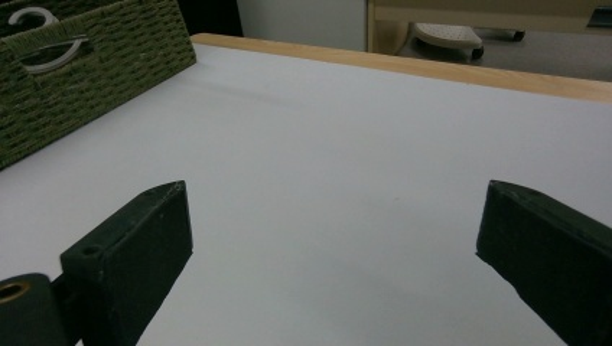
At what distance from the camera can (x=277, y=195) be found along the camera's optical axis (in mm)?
287

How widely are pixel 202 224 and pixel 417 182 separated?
192 mm

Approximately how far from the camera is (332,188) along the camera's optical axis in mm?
285

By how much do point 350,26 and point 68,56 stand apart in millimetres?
1314

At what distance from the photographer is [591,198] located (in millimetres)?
241

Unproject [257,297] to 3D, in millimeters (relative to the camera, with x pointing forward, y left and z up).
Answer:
(217, 33, -87)

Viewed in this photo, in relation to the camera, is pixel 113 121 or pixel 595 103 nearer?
pixel 595 103

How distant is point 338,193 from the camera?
0.915ft

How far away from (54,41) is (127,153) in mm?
166

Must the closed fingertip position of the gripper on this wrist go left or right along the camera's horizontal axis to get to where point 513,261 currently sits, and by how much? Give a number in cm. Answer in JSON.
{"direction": "right", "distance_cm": 4.4}

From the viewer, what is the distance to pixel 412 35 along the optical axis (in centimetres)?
192.9

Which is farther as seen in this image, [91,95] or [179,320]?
[91,95]

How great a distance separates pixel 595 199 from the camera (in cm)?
24.0

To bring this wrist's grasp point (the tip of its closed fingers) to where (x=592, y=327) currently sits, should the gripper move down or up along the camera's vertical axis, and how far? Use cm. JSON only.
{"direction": "down", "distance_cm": 2.4}

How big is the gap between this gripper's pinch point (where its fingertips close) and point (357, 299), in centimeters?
12.5

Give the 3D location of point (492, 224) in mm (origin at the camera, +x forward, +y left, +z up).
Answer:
(85, -51, -14)

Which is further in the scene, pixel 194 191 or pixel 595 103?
pixel 595 103

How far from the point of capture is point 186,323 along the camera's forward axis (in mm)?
209

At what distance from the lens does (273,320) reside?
0.669 ft

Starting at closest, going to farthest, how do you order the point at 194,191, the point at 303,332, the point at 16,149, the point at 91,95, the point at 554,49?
the point at 303,332 → the point at 194,191 → the point at 16,149 → the point at 91,95 → the point at 554,49

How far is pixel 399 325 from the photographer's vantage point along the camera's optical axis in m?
0.192

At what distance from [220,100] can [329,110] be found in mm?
158

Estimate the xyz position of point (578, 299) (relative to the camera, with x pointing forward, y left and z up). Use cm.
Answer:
(6.4, -5.6, -2.6)

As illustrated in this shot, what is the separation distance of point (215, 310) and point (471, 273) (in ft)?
0.574

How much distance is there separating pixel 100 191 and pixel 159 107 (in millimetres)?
160

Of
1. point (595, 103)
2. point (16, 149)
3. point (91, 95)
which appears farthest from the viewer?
point (91, 95)

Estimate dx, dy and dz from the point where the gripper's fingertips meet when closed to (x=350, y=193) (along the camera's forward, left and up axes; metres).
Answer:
(0.165, -0.030, -0.012)
